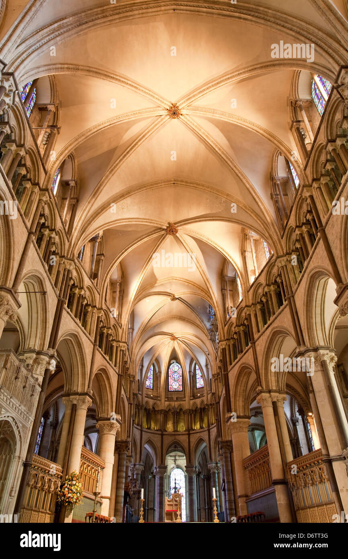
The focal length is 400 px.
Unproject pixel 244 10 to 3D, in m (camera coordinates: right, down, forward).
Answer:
(2.17, -8.26, 12.22)

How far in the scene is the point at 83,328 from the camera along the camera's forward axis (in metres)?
16.9

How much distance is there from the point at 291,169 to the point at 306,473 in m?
11.4

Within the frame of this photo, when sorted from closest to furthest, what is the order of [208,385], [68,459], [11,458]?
[11,458]
[68,459]
[208,385]

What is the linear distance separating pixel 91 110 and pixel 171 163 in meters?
4.97

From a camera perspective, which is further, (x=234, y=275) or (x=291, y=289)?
(x=234, y=275)

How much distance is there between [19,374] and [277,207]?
12506 mm

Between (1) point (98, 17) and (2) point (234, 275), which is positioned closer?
(1) point (98, 17)

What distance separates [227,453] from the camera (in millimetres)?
22781

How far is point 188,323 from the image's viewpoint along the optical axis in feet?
104

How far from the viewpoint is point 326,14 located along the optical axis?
10.5 m

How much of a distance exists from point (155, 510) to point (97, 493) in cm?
1777

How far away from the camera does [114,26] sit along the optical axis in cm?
1302

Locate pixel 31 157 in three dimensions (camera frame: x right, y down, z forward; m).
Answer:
(-4.57, -3.94, 12.77)

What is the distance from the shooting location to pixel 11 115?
444 inches

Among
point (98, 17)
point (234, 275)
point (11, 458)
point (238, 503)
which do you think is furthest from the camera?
point (234, 275)

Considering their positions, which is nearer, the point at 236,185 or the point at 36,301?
the point at 36,301

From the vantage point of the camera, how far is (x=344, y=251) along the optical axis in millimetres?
10750

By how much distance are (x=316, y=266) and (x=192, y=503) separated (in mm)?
25739

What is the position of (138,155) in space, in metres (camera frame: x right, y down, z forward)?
(-1.65, -5.72, 18.25)

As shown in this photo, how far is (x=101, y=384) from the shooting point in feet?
66.0

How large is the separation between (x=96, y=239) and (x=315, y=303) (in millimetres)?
11619

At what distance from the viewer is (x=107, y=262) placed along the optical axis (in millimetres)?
21578
